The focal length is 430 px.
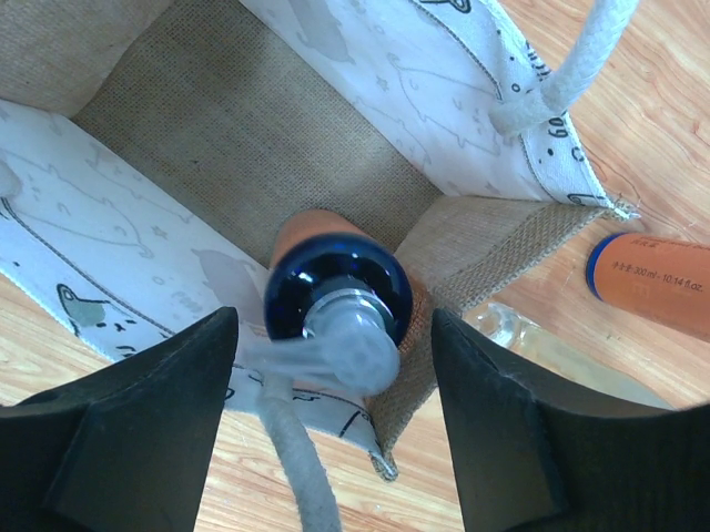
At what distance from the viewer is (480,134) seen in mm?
179

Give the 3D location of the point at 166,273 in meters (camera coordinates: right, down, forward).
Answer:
(-0.076, 0.004, 0.177)

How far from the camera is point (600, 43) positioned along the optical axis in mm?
111

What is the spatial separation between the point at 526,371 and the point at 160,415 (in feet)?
0.251

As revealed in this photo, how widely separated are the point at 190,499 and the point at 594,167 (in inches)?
12.57

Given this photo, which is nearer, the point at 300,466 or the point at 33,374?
the point at 300,466

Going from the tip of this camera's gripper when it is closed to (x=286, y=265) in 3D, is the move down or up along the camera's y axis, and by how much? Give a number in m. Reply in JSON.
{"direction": "up", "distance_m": 0.019}

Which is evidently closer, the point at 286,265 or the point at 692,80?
the point at 286,265

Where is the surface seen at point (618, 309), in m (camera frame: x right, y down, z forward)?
(0.207, 0.036, 0.332)

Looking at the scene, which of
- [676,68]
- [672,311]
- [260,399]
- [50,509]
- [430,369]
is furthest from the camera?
[676,68]

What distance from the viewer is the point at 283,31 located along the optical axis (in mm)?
247

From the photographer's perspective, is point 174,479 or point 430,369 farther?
point 430,369

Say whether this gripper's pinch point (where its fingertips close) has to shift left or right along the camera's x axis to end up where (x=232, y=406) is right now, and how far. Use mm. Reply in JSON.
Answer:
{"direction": "left", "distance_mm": 30}

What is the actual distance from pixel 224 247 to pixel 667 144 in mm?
320

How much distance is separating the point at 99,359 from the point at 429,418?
0.235 m

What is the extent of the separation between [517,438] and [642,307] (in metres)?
0.255

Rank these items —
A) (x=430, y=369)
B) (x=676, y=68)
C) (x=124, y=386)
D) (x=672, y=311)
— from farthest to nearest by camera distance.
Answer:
(x=676, y=68) > (x=672, y=311) > (x=430, y=369) > (x=124, y=386)

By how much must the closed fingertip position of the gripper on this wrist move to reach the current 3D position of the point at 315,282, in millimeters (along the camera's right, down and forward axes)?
(-6, -13, -4)

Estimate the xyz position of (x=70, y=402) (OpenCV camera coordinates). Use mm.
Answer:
(-46, 23, 70)

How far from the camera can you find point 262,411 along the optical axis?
125 mm

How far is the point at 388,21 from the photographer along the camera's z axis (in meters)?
0.168

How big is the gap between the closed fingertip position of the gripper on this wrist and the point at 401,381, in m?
0.036

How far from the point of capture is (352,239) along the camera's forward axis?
0.495 ft

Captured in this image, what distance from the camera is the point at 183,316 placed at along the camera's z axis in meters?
0.161

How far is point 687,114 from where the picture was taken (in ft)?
1.013

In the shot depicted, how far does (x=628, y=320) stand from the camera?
335 millimetres

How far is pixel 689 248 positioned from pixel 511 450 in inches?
9.85
